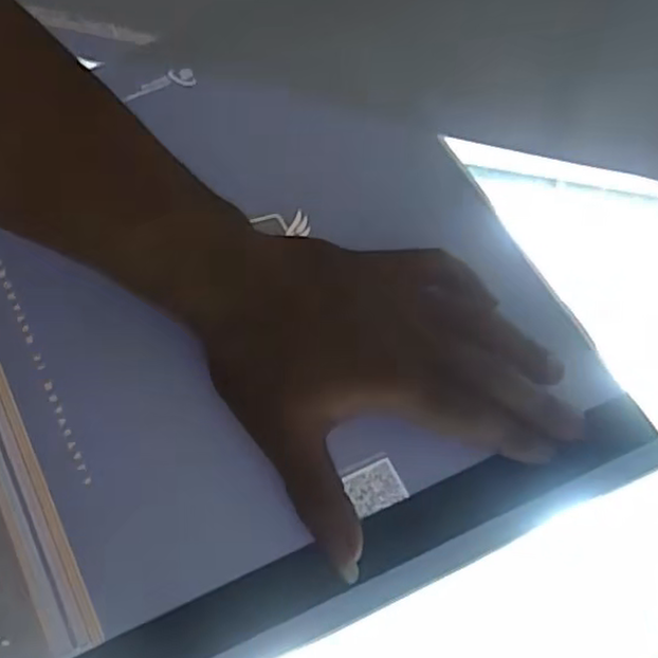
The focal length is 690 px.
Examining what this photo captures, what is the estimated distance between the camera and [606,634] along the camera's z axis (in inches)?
21.70

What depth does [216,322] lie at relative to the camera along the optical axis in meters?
0.292

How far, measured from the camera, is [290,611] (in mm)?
285

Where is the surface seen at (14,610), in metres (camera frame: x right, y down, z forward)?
(-0.130, 0.117, 0.262)

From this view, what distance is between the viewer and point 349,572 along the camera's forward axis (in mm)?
286

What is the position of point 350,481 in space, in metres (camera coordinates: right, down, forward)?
(0.007, 0.068, 0.312)

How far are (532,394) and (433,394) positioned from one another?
50 mm

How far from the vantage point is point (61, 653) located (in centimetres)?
25.9

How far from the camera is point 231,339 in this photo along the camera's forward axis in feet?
0.962

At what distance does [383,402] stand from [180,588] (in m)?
0.115

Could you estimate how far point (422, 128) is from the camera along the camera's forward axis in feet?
1.298

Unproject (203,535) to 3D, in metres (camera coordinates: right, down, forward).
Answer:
(-0.055, 0.088, 0.286)

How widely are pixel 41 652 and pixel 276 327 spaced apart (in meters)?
0.164

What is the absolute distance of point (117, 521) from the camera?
0.283 metres

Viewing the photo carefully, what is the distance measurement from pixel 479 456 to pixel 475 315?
0.203 feet

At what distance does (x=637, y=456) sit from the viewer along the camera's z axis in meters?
0.340
